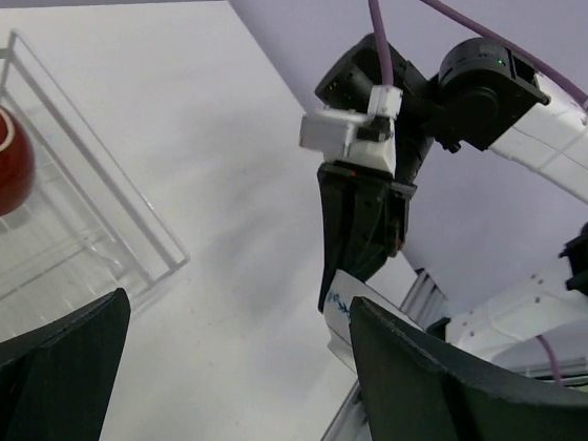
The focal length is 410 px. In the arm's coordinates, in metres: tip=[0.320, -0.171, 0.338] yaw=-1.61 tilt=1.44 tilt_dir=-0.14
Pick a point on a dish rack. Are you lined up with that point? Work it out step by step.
Dish rack: at (0, 277)
Where the gripper would land, going straight down: (46, 414)
Gap right in the picture ≈ -0.073 m
Gap up in the picture ≈ 0.118 m
Picture right, in the arm's axes = (cos(yaw), sin(yaw)) = (cos(-1.61), sin(-1.61)) = (-0.039, -0.999)
Picture up, in the arm's axes = (-sin(yaw), cos(yaw)) = (0.999, -0.039)
Move = gap right * picture right + gap up * picture up = -0.073 * (-0.039, -0.999) + 0.118 * (0.999, -0.039) = (0.121, 0.068) m
Target = tip + move = (0.320, -0.171) + (0.121, 0.068) = (0.441, -0.103) m
Distance to move = sqrt(0.121^2 + 0.068^2) = 0.139 m
Lined up (within 0.02 m)? 0.139 >= 0.02, so no
